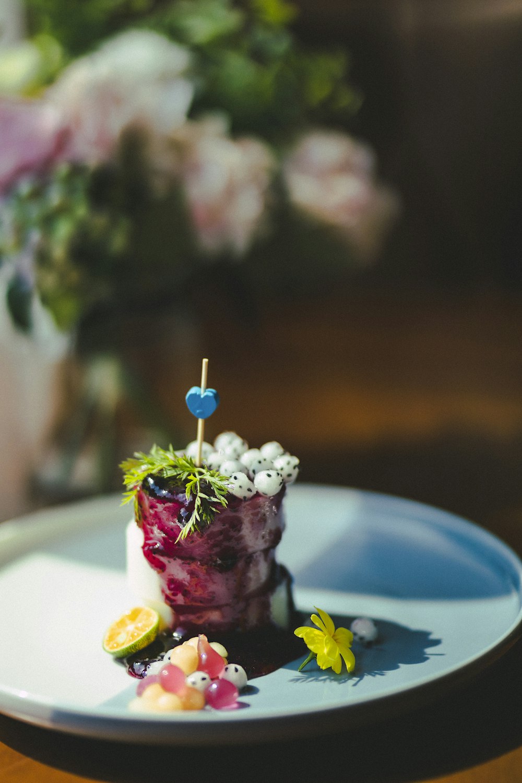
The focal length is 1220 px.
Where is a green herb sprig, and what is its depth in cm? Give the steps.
Location: (182, 476)
Endpoints: (125, 460), (226, 504)
Span in pixels = √((226 - 125)² + (504 - 460)²) = 110 px
Physical span ≈ 4.6 cm
Distance from the camera = focal length · physical span / span in pixels = 1220 · 4.6 / 110 = 51.0 cm
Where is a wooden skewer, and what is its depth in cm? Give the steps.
Location: (201, 420)
Endpoints: (198, 466), (205, 358)
Span in pixels = √((205 - 198)² + (466 - 358)²) = 108 px
Physical span ≈ 4.5 cm
Distance from the camera = focal length · physical span / span in pixels = 1220 · 4.5 / 108 = 50.8 cm
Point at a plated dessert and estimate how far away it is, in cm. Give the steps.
Location: (210, 571)
Endpoints: (205, 360), (212, 706)
Span in pixels = √((212 - 205)² + (706 - 360)²) = 346 px
Physical span ≈ 14.5 cm
Distance from the camera = focal length · physical span / span in pixels = 1220 · 14.5 / 346 = 51.1 cm
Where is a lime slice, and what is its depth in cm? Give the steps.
Location: (131, 632)
Endpoints: (106, 651), (157, 613)
Span in pixels = √((157 - 106)² + (651 - 613)²) = 64 px
Physical span ≈ 2.6 cm
Distance from the camera = focal length · physical span / span in pixels = 1220 · 2.6 / 64 = 49.6 cm
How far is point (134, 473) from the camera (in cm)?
52.8
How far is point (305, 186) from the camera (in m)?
0.69
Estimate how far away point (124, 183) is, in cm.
64.5
